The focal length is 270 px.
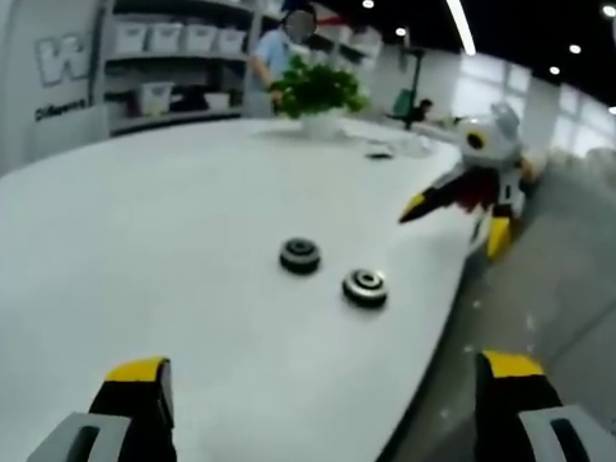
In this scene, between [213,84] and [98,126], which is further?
[213,84]

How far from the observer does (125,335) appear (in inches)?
6.69

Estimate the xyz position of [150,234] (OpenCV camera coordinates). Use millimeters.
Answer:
(-198, 4, 299)

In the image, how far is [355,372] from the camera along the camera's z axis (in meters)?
0.18

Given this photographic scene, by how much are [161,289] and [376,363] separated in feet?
0.65

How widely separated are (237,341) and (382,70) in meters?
5.02

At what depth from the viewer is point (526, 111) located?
2997mm

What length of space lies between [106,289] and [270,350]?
0.17 metres

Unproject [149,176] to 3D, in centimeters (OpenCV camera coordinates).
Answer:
(-32.4, -11.2, 47.7)

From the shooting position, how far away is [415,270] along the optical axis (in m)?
0.30

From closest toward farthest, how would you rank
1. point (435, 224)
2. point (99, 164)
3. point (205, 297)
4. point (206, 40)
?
1. point (205, 297)
2. point (435, 224)
3. point (99, 164)
4. point (206, 40)

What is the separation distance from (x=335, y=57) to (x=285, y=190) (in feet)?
12.12

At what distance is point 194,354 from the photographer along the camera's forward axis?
6.76 inches

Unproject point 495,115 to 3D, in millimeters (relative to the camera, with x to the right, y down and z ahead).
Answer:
(223, -140, 244)

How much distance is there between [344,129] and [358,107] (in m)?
0.45

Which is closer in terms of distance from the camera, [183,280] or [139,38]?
[183,280]

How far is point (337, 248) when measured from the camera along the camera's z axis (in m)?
0.32

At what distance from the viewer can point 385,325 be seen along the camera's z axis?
21.9 centimetres

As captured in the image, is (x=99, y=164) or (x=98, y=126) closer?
(x=99, y=164)

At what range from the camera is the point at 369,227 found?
0.38 meters

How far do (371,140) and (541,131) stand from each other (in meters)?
4.13

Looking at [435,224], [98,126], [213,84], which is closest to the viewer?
[435,224]

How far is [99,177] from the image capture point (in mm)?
458
